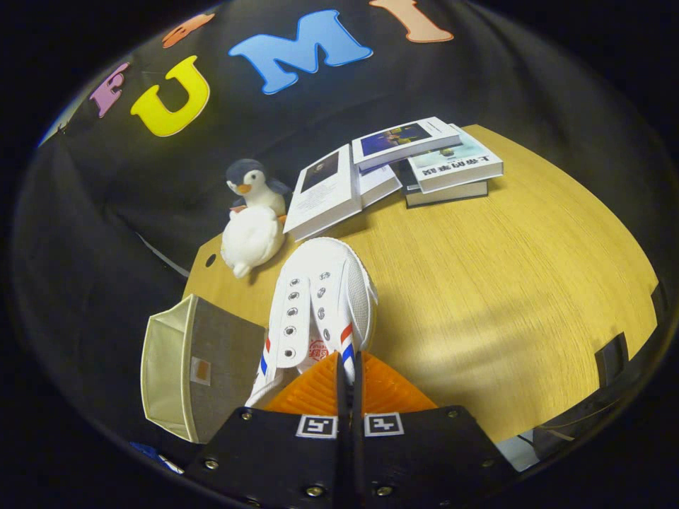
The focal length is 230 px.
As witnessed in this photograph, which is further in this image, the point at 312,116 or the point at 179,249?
the point at 179,249

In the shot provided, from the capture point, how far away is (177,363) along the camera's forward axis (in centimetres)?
33.6

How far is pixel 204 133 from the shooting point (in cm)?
58.4

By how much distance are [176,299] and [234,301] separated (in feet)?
2.563

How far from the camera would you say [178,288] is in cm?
102.5

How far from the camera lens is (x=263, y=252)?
19.66 inches

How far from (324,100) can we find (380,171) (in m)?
0.379

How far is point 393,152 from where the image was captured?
42.2cm

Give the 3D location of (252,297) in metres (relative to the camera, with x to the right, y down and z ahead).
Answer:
(-0.199, 0.110, 0.497)

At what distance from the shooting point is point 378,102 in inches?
21.99

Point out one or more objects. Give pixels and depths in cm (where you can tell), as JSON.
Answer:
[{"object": "white canvas shoe", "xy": [322, 304]}, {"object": "grey fabric storage box", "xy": [201, 364], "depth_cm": 23.3}]

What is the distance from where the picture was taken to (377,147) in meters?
0.464

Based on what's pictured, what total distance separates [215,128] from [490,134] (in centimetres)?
85.2

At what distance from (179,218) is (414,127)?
0.975m

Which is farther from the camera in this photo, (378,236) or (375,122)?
(375,122)

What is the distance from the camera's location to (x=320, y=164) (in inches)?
22.72

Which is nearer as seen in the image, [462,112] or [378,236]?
[378,236]

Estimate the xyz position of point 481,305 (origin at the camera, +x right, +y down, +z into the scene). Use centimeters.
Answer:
(18.7, 7.5, 26.0)
